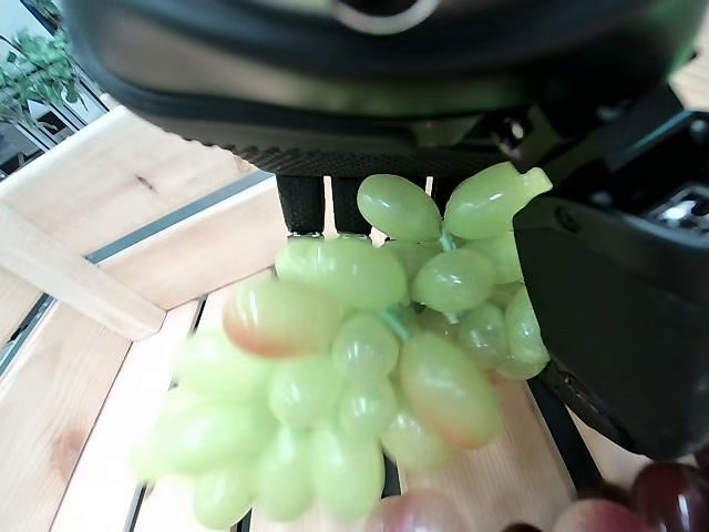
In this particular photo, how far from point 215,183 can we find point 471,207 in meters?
0.192

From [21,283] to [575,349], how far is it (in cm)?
30.9

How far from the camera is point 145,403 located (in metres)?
0.219

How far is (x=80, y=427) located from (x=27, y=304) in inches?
3.43

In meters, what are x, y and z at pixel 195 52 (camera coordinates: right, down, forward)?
(-0.022, -0.028, 0.042)

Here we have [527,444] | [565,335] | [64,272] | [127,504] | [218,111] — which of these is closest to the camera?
[218,111]

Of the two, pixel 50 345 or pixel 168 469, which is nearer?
pixel 168 469

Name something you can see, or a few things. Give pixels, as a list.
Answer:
- green grapes (366, 367)

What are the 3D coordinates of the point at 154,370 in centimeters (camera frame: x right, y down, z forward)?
(-15.4, 6.6, 23.8)

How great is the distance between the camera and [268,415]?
0.086 meters

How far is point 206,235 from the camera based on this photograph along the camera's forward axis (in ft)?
0.811

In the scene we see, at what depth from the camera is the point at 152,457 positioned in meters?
0.080

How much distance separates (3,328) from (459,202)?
27.6 centimetres

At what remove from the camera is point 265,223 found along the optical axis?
24.5cm

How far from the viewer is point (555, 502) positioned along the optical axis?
0.101 meters

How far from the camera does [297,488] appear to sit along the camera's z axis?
0.086 m

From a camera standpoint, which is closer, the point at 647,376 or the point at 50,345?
the point at 647,376

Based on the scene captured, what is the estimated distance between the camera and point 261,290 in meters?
0.079
